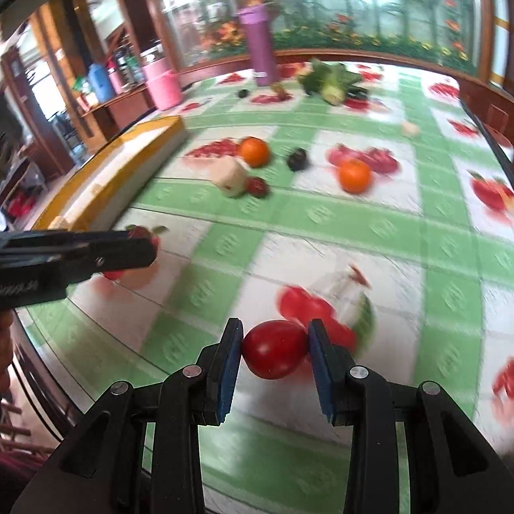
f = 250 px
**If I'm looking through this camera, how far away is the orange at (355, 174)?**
20.6 cm

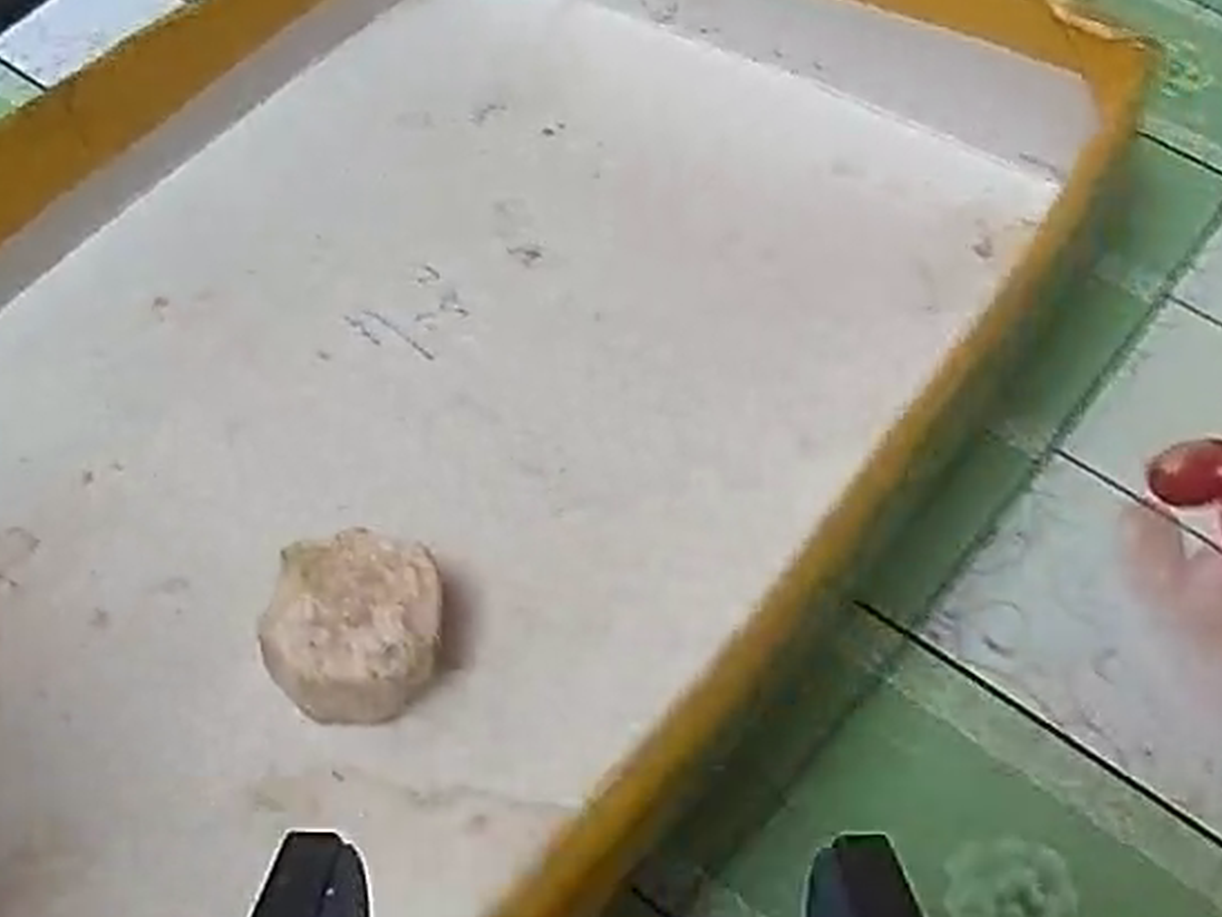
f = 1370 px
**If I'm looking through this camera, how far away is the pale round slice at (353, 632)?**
20.2 cm

